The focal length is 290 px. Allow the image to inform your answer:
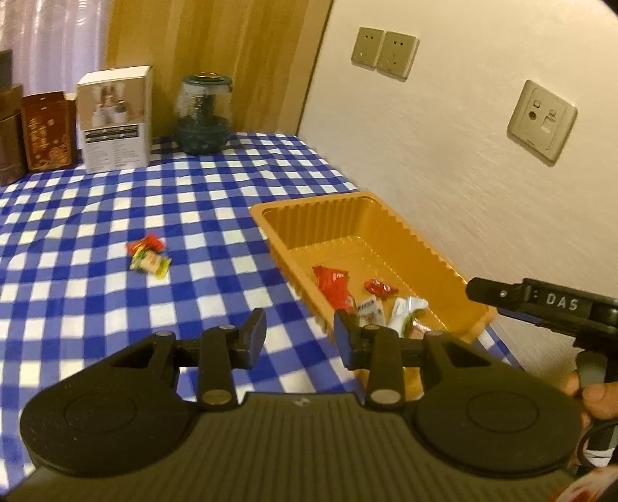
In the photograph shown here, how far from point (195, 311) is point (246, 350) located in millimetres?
220

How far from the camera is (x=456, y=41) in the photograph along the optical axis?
322 millimetres

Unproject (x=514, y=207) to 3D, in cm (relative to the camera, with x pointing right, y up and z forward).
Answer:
(29.4, 5.0, 31.4)

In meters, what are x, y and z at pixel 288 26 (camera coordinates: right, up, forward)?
(-0.029, 0.518, 0.544)

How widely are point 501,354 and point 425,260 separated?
0.187 meters

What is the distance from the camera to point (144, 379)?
0.061 m

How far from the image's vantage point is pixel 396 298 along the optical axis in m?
0.371

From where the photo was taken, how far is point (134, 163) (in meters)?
0.470

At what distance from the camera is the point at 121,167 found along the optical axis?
462 millimetres

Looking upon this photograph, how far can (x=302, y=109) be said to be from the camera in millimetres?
725

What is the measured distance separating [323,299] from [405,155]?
0.344 metres

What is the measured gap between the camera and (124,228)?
14.10 inches

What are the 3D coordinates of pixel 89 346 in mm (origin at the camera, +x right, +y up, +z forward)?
(-214, -104, 220)

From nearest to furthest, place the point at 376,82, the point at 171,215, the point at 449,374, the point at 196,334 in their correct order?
the point at 449,374
the point at 196,334
the point at 171,215
the point at 376,82

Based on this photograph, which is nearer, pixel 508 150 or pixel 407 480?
pixel 407 480

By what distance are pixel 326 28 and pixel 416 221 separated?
1.766 feet

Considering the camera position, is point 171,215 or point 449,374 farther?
point 171,215

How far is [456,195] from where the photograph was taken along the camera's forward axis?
397mm

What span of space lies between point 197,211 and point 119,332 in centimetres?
22.8

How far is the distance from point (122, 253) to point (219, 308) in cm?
15.5

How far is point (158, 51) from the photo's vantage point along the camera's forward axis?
457mm

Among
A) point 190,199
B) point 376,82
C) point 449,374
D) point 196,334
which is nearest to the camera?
point 449,374

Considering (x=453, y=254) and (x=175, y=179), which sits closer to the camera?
(x=453, y=254)
